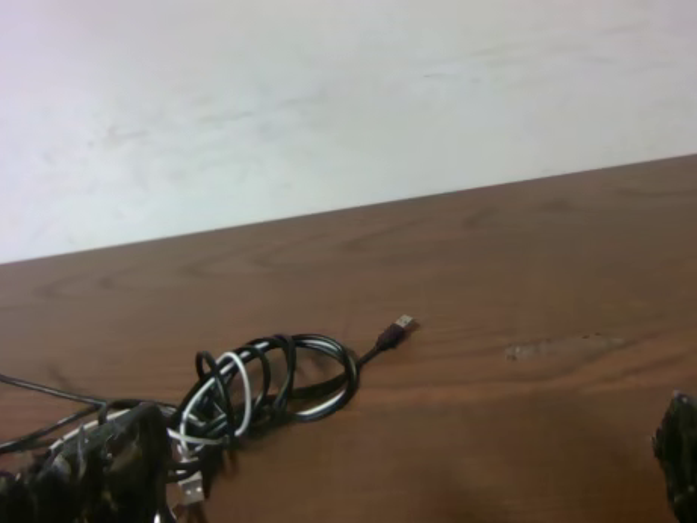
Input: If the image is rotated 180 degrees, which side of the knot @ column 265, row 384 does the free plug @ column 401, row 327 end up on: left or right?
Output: left
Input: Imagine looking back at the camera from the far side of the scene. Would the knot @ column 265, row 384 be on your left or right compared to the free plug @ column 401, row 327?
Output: right
